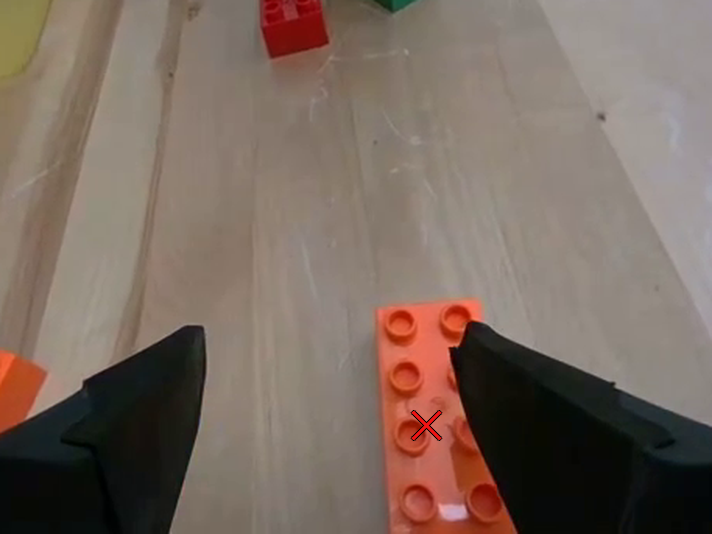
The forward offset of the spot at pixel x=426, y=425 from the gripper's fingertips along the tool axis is 0.012 m.
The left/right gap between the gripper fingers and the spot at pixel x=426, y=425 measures 0.026 m to the right.
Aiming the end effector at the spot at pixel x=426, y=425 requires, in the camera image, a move down.
